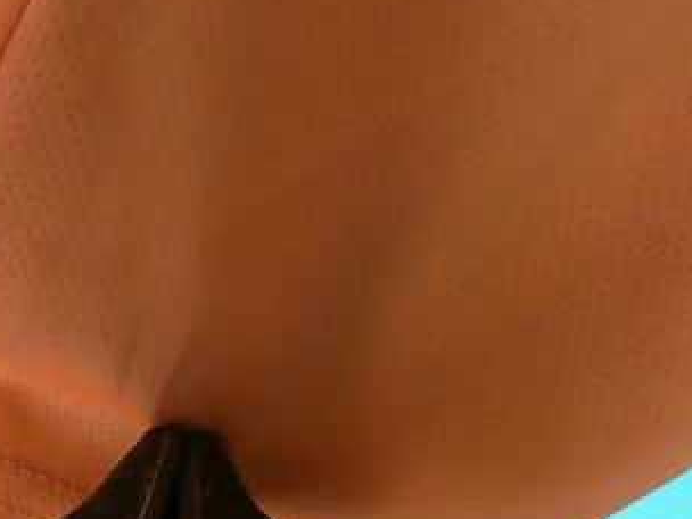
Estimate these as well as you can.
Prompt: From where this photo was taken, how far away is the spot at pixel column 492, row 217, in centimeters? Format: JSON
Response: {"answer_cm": 11.3}

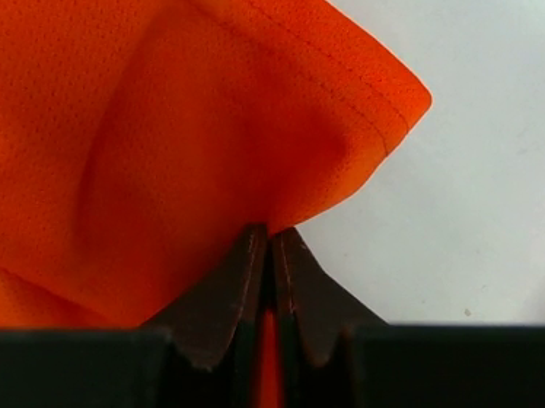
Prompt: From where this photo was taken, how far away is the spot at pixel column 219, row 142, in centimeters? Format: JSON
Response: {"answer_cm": 13.2}

